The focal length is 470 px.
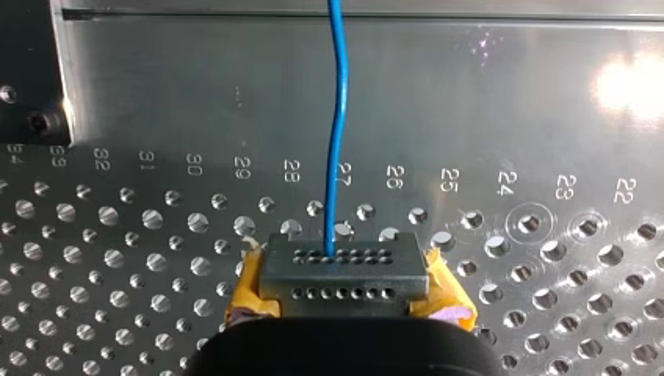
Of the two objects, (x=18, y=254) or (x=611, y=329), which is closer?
(x=611, y=329)

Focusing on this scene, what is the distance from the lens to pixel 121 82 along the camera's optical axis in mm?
183

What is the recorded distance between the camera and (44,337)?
0.228m

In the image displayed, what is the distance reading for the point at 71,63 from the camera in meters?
0.183

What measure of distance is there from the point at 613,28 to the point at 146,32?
0.160 m

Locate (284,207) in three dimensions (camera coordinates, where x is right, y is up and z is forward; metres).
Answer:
(-0.020, -0.003, 0.188)

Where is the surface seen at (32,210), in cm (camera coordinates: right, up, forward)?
(-13.2, -0.4, 20.7)

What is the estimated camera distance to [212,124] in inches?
7.17

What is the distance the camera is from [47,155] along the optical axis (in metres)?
0.197

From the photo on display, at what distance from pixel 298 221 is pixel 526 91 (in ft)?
0.315

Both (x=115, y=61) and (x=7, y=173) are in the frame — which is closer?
(x=115, y=61)

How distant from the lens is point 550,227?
0.174m

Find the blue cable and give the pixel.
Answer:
(337, 118)

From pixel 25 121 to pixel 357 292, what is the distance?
0.517 ft

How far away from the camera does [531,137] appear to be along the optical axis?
0.165 m

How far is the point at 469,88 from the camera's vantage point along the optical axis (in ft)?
0.536

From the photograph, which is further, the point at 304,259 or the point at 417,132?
the point at 417,132

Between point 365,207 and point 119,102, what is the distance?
0.105 meters
